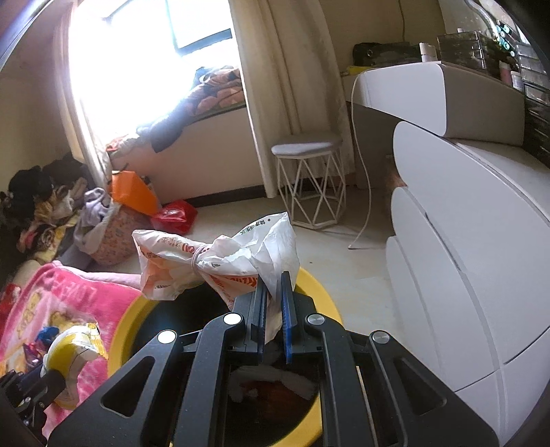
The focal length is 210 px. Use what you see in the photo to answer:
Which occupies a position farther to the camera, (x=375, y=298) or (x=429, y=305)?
(x=375, y=298)

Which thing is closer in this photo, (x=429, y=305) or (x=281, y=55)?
(x=429, y=305)

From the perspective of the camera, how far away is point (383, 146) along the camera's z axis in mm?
1072

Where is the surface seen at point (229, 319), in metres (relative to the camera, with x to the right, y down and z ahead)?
(-0.018, 0.037, 0.077)

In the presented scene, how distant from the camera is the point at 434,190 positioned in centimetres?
33.6

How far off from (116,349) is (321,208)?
1.13 metres

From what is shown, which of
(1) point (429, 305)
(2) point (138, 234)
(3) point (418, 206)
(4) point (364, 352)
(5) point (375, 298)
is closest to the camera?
(4) point (364, 352)

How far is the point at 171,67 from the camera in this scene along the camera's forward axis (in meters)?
1.49

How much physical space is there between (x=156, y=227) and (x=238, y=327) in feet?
5.06

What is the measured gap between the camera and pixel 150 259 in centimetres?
16.4

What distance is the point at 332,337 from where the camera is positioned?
0.223ft

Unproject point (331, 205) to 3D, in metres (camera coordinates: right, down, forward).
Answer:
(0.314, -0.111, 1.124)

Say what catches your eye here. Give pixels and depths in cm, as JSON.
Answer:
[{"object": "tied bag", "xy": [206, 261], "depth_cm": 14.1}]

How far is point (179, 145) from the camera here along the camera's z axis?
130.0 cm

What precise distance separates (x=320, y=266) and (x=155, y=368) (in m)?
0.89

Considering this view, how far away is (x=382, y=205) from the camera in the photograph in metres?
1.09

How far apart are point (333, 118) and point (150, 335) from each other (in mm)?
1215

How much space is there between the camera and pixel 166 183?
1488 mm
